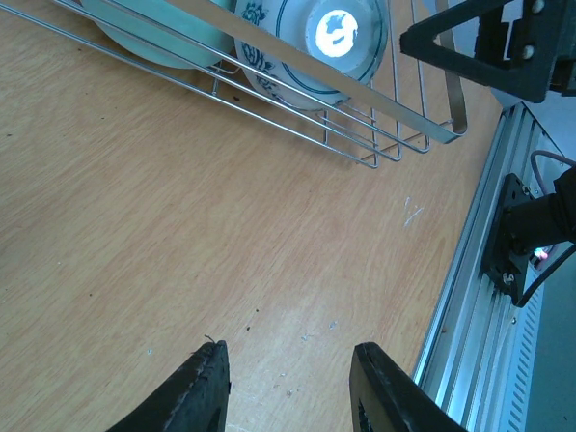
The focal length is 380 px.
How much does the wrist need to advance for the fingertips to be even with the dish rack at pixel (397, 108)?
Roughly 20.0 centimetres ahead of the tips.

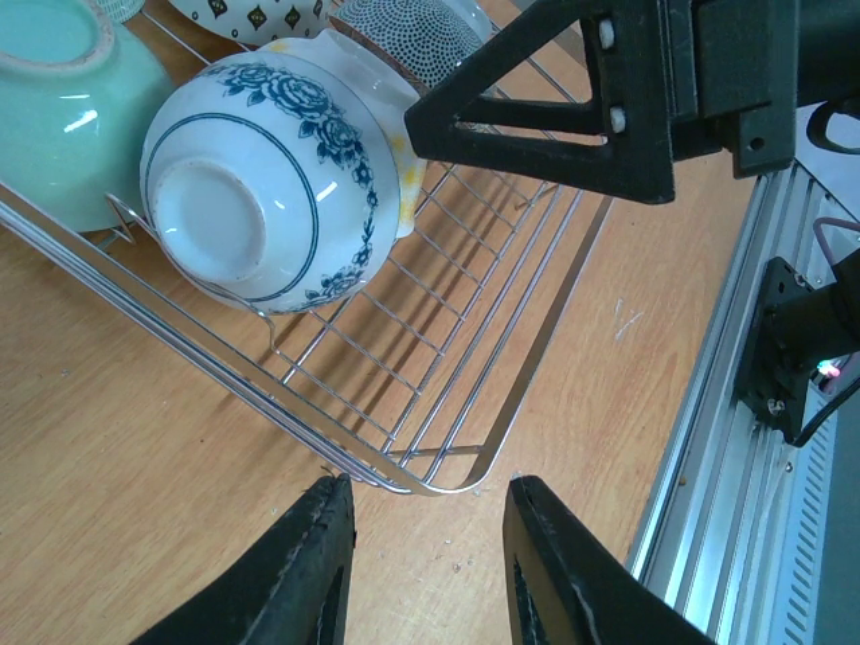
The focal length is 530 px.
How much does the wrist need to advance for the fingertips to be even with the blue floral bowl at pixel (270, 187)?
Roughly 12.0 centimetres ahead of the tips.

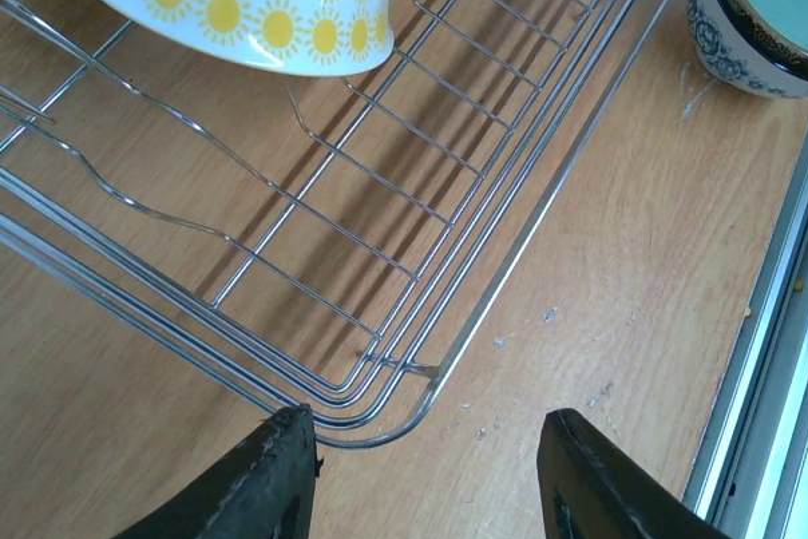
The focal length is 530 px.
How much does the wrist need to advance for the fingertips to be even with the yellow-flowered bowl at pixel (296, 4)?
Roughly 10.7 centimetres ahead of the tips.

